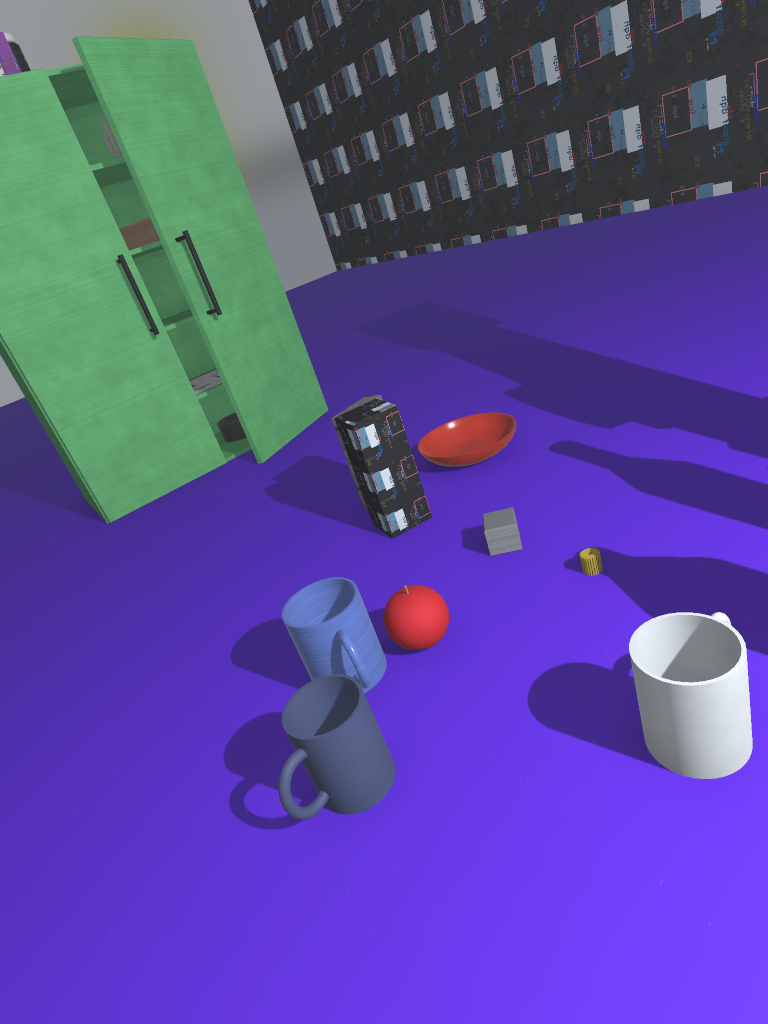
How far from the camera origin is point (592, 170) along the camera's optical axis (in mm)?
3139

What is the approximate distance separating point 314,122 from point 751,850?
17.492 feet

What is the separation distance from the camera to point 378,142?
4238 millimetres

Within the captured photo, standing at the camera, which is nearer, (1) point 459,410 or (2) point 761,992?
(2) point 761,992

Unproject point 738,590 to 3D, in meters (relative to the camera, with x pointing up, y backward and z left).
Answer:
(-0.080, -0.634, -0.360)

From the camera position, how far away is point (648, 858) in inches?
17.20

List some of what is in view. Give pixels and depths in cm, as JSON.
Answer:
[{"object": "mug", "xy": [335, 632], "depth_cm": 63.4}]

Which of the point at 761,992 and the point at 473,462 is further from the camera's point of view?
the point at 473,462

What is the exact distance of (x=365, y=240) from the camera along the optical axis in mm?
4886

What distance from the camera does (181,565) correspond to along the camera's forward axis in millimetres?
1103

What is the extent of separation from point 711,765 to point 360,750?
0.885ft

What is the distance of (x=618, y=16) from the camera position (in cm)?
270.2

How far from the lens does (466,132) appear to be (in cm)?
362.8

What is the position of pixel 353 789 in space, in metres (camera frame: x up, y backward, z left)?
(-0.235, -0.530, 0.026)

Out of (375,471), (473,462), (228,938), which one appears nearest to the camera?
(228,938)

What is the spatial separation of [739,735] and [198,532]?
98.4 cm

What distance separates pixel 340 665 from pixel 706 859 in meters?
0.356

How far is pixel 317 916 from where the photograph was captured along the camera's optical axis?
474 mm
